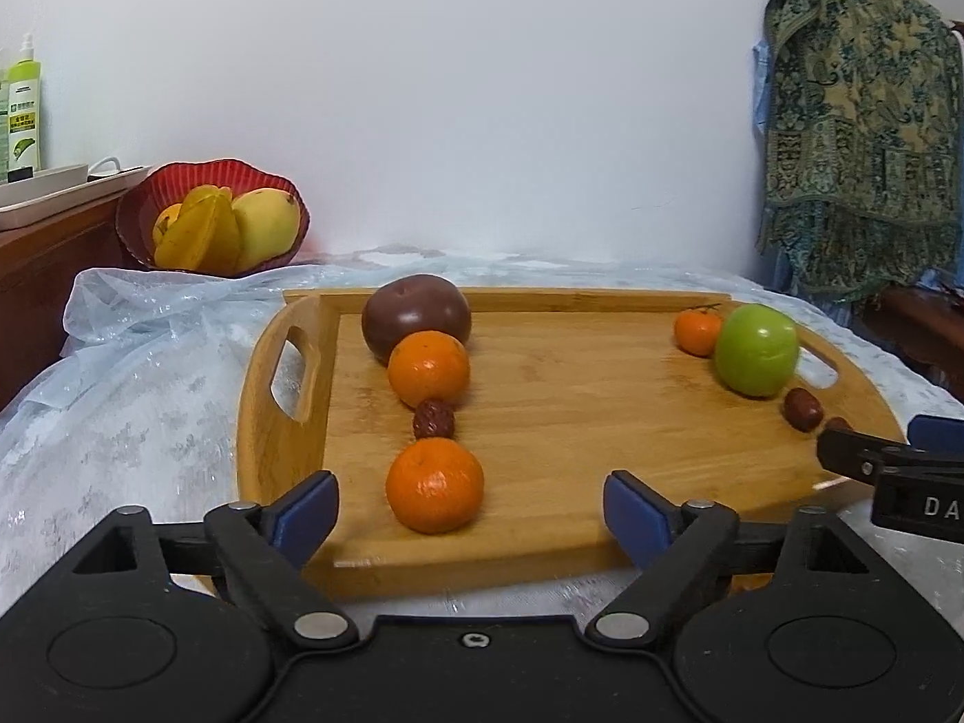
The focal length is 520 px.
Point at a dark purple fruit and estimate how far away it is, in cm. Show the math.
Location: (417, 302)
Edges: (361, 329), (467, 302)
Size in the image = √((467 − 361)² + (329 − 302)²) = 109 px
Real size ≈ 6.5 cm
Distance from the camera = focal length × real size ÷ size in the image = 520 × 6.5 ÷ 109 = 31.0 cm
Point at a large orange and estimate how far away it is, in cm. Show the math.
Location: (433, 483)
Edges: (385, 485), (483, 485)
Size in the image = 483 − 385 = 98 px
Real size ≈ 3.6 cm
Distance from the camera = focal length × real size ÷ size in the image = 520 × 3.6 ÷ 98 = 19.1 cm
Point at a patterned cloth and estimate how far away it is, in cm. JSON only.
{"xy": [865, 122], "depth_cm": 61.1}
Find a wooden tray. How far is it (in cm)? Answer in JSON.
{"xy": [582, 389], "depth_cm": 30.0}
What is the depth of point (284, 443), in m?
0.207
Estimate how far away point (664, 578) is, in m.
0.072
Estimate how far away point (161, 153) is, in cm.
57.7
